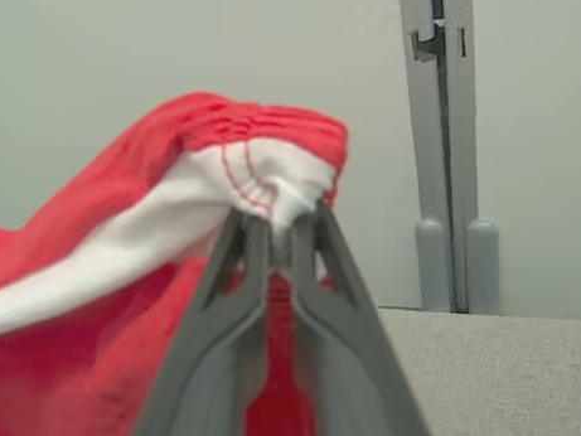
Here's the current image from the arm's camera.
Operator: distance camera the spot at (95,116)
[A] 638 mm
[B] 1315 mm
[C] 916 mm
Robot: [C]
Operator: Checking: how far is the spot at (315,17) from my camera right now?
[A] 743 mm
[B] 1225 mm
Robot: [A]
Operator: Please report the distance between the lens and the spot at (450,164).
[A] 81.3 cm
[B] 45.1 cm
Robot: [A]
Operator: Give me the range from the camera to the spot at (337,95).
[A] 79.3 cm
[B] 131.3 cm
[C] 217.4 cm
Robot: [A]
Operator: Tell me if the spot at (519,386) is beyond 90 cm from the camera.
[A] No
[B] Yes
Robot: [A]
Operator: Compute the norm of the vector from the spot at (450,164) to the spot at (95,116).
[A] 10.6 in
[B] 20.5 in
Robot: [B]
